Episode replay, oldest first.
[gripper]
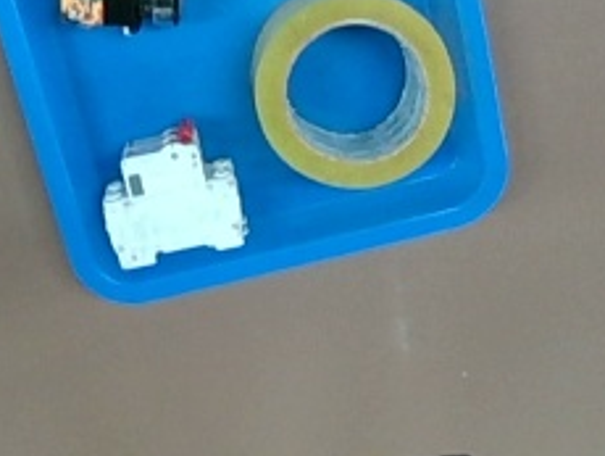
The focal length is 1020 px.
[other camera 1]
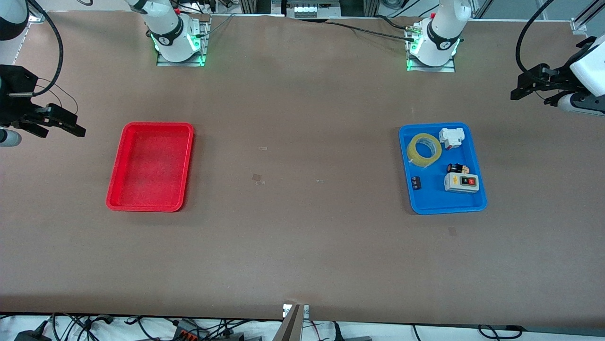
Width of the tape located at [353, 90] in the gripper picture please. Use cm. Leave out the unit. 11.7
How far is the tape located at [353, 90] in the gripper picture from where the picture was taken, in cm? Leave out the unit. 60.9
